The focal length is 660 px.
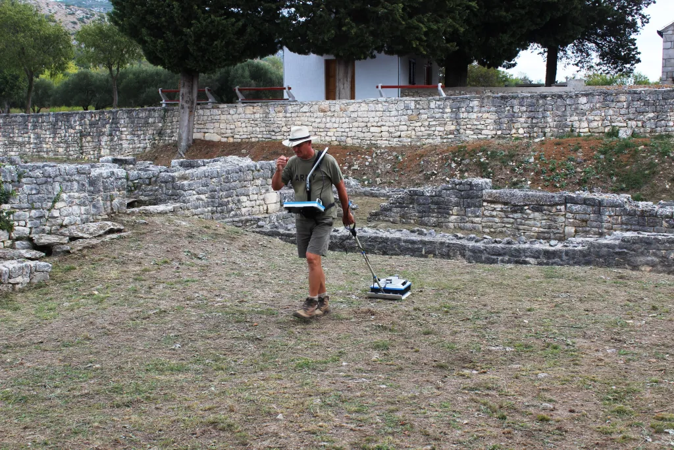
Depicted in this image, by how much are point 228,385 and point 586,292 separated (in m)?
4.30

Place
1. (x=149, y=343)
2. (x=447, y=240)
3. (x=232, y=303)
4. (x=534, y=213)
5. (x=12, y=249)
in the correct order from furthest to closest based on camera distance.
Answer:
(x=534, y=213), (x=447, y=240), (x=12, y=249), (x=232, y=303), (x=149, y=343)

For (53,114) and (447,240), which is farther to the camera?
(53,114)

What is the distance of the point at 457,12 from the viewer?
24.2m

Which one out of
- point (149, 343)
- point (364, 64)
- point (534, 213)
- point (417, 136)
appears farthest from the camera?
point (364, 64)

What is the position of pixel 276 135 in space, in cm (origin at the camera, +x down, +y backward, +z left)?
(-352, -2575, 239)

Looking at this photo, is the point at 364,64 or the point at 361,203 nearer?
the point at 361,203

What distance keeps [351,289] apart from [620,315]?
278 centimetres

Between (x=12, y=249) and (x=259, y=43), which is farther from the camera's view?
(x=259, y=43)

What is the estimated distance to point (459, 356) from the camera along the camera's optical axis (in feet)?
16.7

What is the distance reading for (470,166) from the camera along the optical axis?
20.1m

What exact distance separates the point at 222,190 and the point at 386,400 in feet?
28.8

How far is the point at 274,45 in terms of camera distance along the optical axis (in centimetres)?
2591

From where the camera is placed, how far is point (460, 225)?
13.8 meters

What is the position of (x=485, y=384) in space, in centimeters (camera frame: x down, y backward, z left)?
(109, -449, -102)

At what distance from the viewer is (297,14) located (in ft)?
78.6

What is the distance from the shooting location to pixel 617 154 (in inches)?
730

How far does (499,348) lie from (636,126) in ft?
55.5

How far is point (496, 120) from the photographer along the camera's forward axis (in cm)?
2164

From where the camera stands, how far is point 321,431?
385cm

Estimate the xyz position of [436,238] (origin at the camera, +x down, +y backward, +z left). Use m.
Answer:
(0.21, -10.68, -1.63)

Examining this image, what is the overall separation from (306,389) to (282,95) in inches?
1187

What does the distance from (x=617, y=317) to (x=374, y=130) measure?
18088 millimetres
